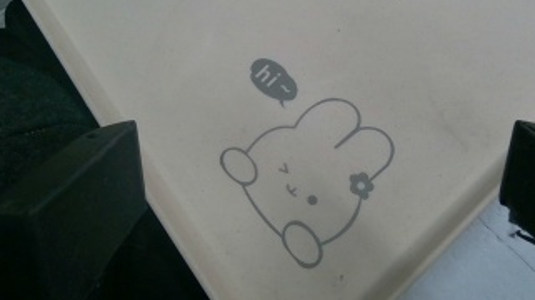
Which would hide a smaller part of the camera image when carried close to the lens, the speech bubble or the grey rabbit drawing?
Answer: The speech bubble
If a slot were cut just big enough for the speech bubble to pass through lying flat, could the grey rabbit drawing also pass through it?
Answer: No
